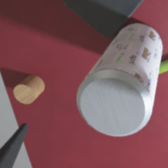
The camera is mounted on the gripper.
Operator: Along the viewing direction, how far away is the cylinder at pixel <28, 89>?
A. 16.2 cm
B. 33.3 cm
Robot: B
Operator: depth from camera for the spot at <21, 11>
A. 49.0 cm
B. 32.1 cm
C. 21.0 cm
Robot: B
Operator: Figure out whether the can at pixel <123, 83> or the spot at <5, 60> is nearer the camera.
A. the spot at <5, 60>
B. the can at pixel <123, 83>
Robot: B
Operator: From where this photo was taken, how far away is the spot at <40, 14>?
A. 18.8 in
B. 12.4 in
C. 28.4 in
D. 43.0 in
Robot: B
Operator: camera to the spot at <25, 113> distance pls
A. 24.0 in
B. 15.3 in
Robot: B
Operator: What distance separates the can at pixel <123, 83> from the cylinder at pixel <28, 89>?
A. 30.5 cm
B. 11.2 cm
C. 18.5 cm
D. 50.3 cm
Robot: C
